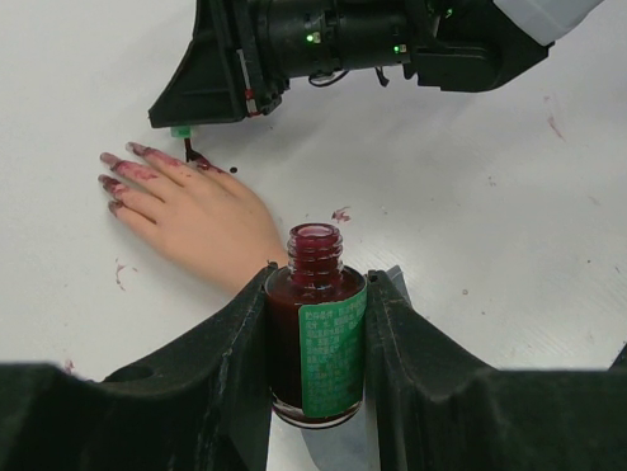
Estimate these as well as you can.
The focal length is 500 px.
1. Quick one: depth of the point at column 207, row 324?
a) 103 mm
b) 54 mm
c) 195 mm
a) 103 mm
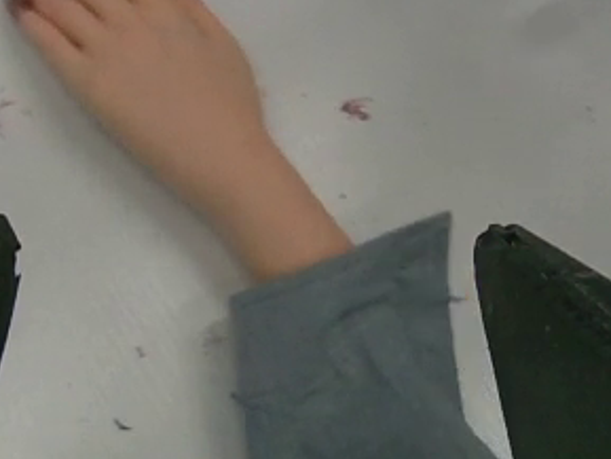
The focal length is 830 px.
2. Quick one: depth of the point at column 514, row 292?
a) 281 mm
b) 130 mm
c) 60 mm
b) 130 mm
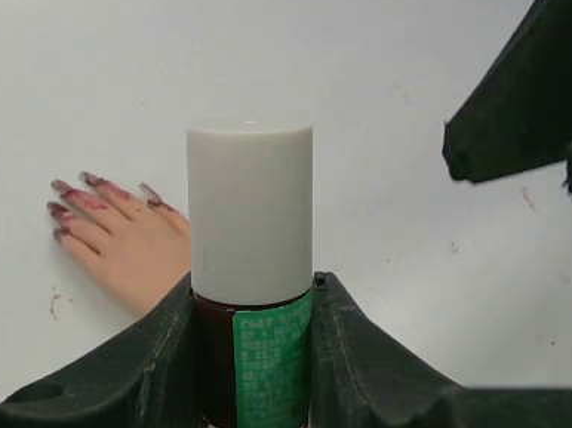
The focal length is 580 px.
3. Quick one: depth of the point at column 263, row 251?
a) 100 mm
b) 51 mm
a) 100 mm
